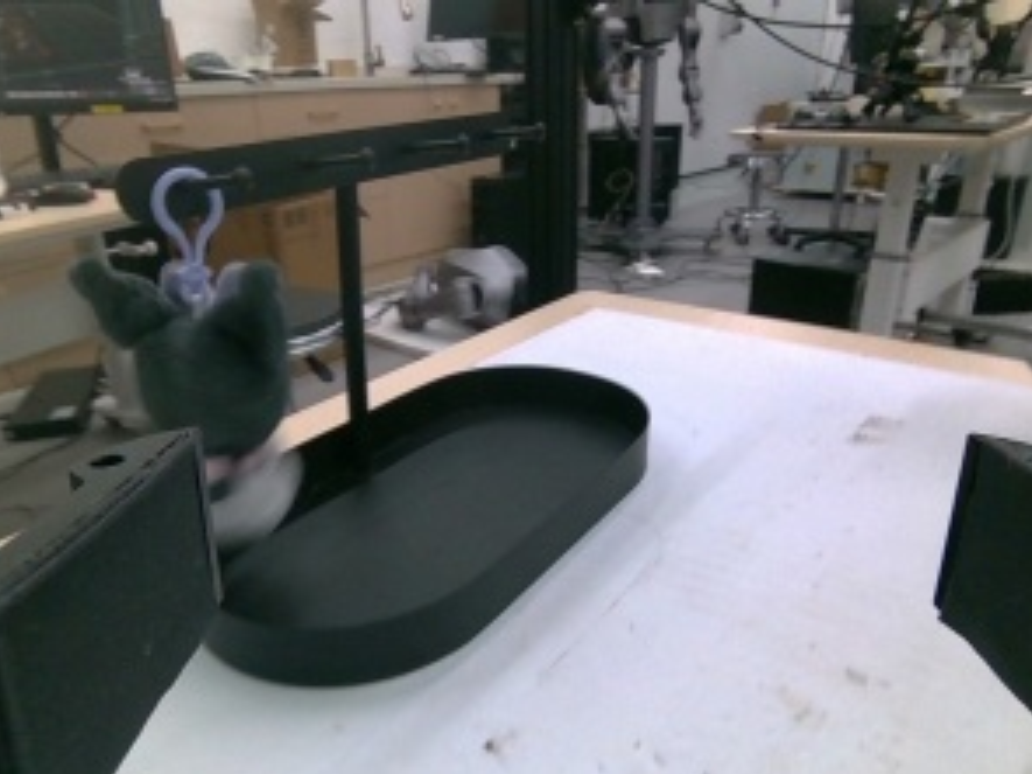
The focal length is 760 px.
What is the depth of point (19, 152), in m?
1.79
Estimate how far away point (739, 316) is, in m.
0.77
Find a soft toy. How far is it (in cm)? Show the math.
Pixel: (208, 344)
Edge pixels: (147, 411), (285, 335)
Apparent size = √((285 − 147)² + (411 − 335)²) = 158 px
True size ≈ 6.3 cm
Distance = focal length × true size ÷ apparent size = 760 × 6.3 ÷ 158 = 30.3 cm
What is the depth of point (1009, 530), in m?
0.08
